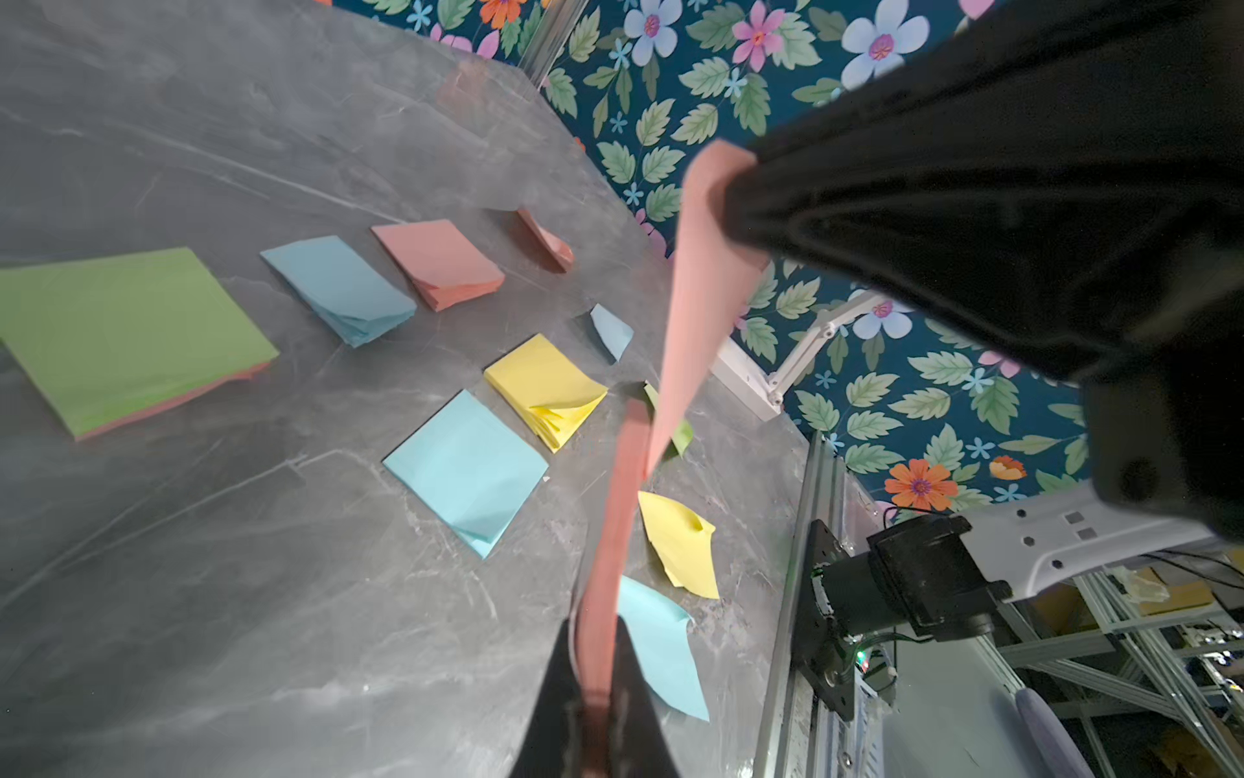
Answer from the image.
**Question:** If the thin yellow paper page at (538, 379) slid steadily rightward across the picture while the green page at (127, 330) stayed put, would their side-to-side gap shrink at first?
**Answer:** No.

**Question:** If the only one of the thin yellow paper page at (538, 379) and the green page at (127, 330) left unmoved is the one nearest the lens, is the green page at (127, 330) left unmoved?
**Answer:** Yes.

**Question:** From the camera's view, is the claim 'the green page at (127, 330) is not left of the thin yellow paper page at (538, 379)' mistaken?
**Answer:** Yes.

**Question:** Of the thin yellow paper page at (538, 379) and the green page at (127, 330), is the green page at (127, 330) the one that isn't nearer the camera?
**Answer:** No.

